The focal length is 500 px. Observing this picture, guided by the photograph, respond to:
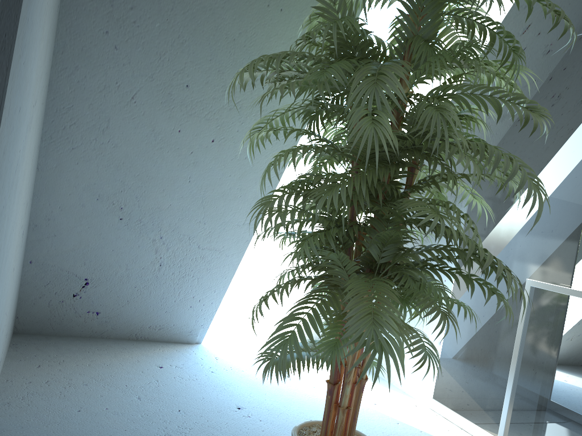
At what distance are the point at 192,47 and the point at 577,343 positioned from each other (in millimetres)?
2061

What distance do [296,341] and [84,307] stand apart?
77.0 inches

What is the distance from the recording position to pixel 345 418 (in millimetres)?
1672

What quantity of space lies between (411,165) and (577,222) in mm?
1187

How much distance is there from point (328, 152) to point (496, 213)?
149 centimetres

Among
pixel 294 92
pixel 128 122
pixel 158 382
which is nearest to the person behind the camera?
pixel 294 92

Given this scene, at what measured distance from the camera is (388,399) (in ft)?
9.63

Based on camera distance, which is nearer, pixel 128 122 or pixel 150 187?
pixel 128 122

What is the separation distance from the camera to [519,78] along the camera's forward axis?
1.81 meters

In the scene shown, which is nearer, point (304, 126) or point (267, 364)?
point (267, 364)

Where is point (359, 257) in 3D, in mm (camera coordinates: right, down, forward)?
(211, 122, 1556)

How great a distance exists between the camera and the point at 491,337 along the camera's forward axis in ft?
8.54

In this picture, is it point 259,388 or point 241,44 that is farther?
point 259,388

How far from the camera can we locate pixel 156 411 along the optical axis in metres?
2.21

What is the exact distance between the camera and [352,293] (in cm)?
128

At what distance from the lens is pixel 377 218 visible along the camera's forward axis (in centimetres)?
161

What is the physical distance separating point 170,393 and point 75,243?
0.90 m

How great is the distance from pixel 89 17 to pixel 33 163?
593 millimetres

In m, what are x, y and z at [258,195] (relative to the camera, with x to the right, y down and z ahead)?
(-0.17, -0.12, 2.64)

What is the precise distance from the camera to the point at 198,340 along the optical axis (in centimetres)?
334

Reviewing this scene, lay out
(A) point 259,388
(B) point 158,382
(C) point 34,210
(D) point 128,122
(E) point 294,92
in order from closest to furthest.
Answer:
(E) point 294,92 → (D) point 128,122 → (C) point 34,210 → (B) point 158,382 → (A) point 259,388

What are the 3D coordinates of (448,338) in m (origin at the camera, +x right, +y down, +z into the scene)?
(0.90, 0.68, 2.87)

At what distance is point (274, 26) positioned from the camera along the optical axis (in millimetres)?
2074
